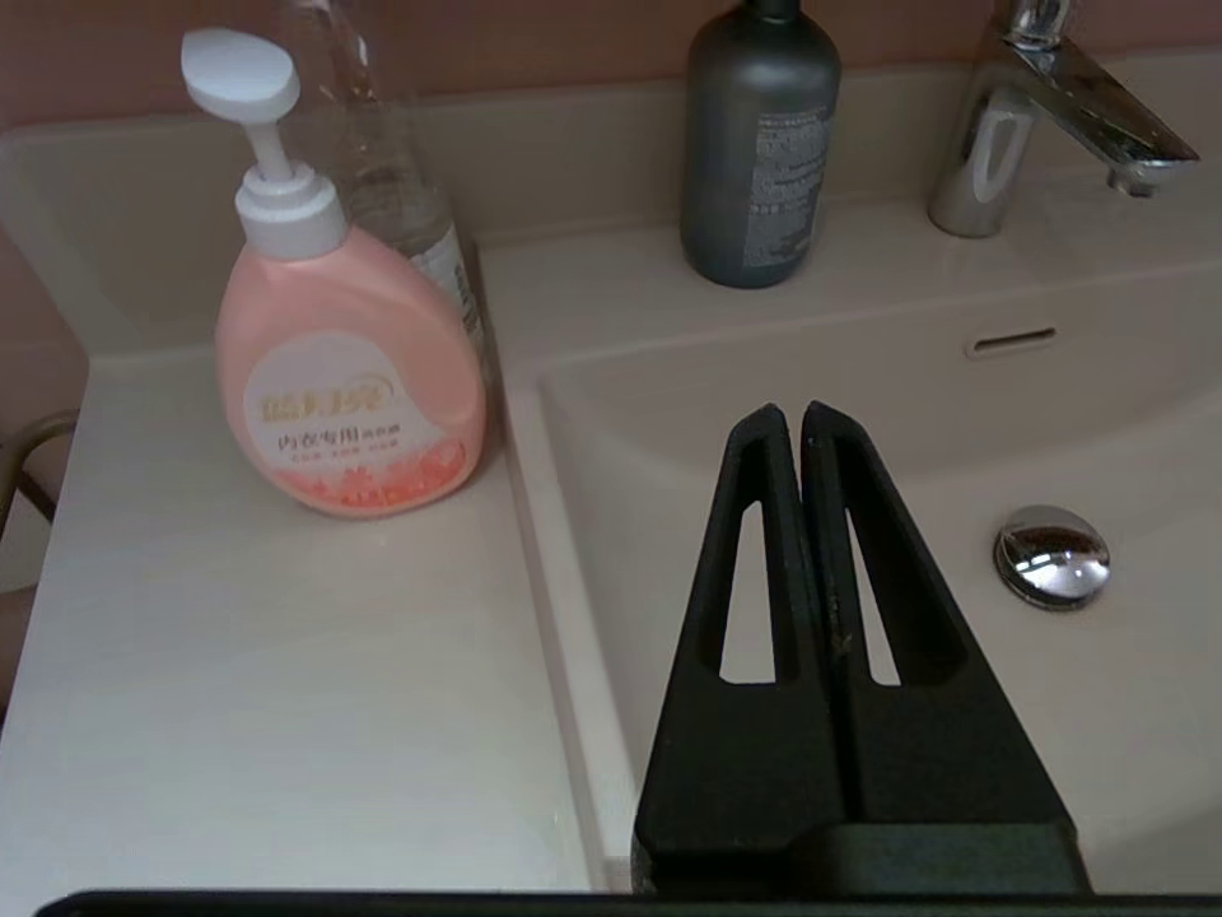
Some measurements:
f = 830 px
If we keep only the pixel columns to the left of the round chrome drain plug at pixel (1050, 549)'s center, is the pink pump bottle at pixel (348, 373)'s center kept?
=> Yes.
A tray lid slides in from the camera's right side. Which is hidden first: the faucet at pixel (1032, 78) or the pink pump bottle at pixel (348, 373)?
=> The faucet.
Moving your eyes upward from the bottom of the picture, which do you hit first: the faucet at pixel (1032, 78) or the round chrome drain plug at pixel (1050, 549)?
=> The round chrome drain plug.
